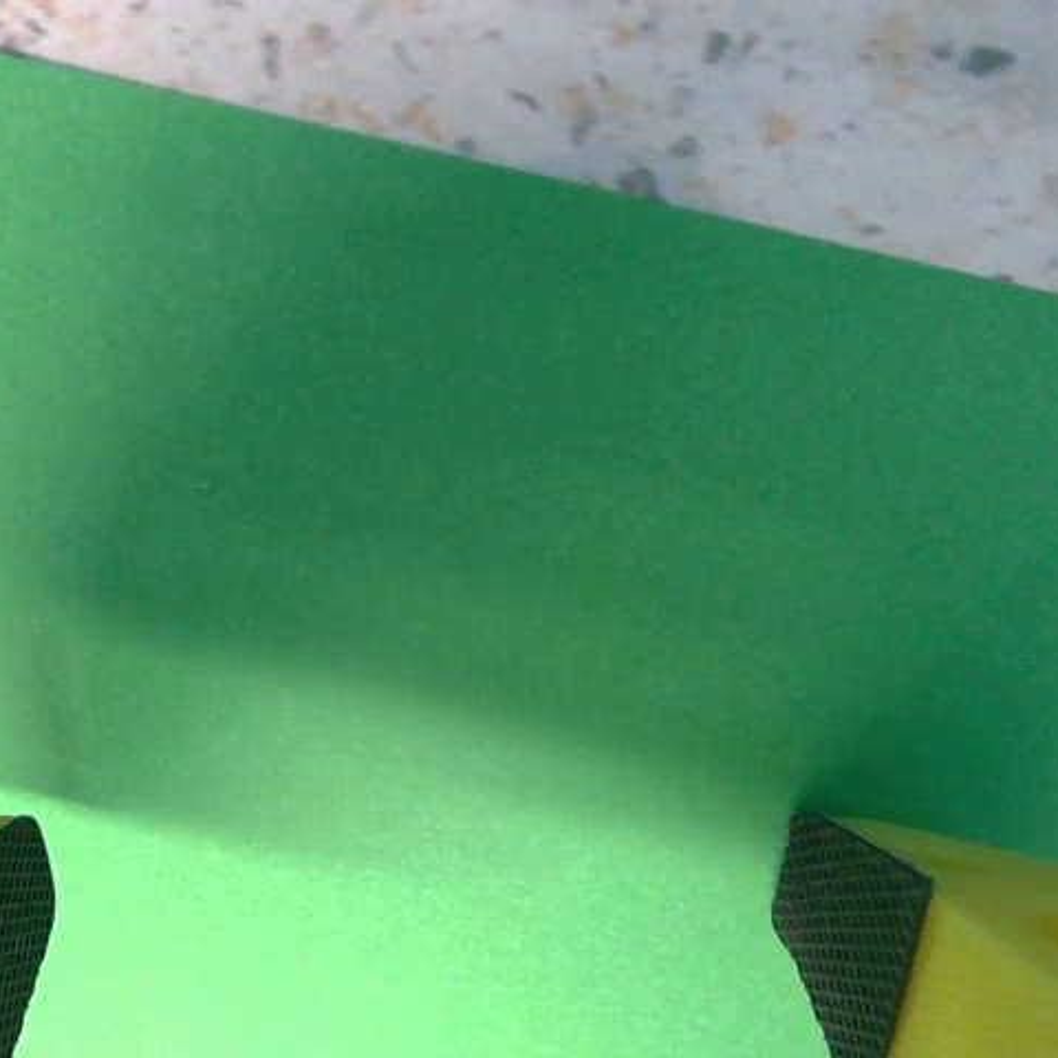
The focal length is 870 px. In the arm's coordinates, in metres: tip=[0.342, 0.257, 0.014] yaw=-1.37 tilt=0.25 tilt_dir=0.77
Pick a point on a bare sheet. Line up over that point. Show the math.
Bare sheet: pixel (424, 552)
Where the gripper would land: (423, 830)
Gap right in the image ≈ 0.001 m
Gap up in the image ≈ 0.034 m
Image right, in the arm's axes = (cos(yaw), sin(yaw)) = (cos(-1.37), sin(-1.37)) = (0.199, -0.980)
Image up, in the arm's axes = (-sin(yaw), cos(yaw)) = (0.980, 0.199)
Move = gap right × image right + gap up × image up = 0.001 × (0.199, -0.980) + 0.034 × (0.980, 0.199) = (0.034, 0.006) m
New position = tip + move = (0.342, 0.257) + (0.034, 0.006) = (0.376, 0.263) m
Length of the move = √(0.034² + 0.006²) = 0.035 m
Lined up before the move (within 0.02 m)? 0.035 ≥ 0.02, so no
